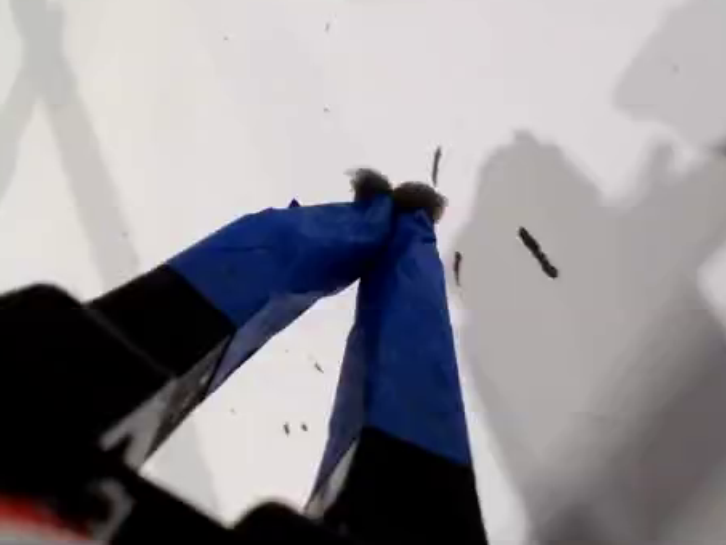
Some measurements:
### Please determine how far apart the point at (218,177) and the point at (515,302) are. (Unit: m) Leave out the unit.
0.135

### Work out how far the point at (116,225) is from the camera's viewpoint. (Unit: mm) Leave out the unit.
345

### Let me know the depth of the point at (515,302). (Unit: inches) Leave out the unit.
8.5

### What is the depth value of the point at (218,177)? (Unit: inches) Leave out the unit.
11.8

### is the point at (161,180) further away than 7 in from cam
yes

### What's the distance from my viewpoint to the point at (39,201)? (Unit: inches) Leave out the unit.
15.2

